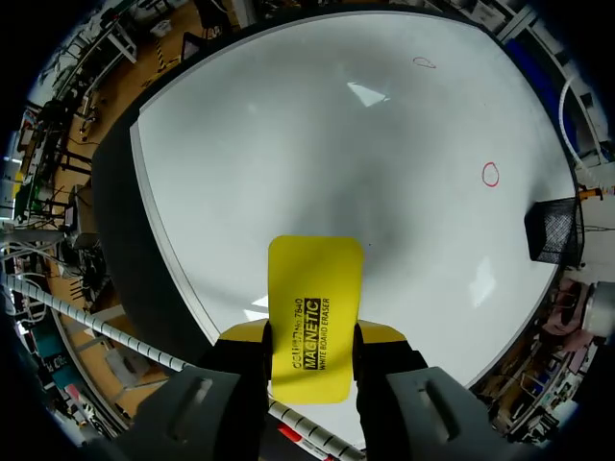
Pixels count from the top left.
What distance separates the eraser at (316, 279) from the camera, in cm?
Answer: 9.3 centimetres.
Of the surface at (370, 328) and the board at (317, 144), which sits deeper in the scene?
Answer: The board at (317, 144).
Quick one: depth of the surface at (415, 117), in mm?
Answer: 165 millimetres.
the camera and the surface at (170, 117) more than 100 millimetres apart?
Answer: Yes.
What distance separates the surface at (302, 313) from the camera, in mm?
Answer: 91 millimetres.
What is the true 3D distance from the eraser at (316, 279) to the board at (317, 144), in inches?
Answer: 4.8 inches.
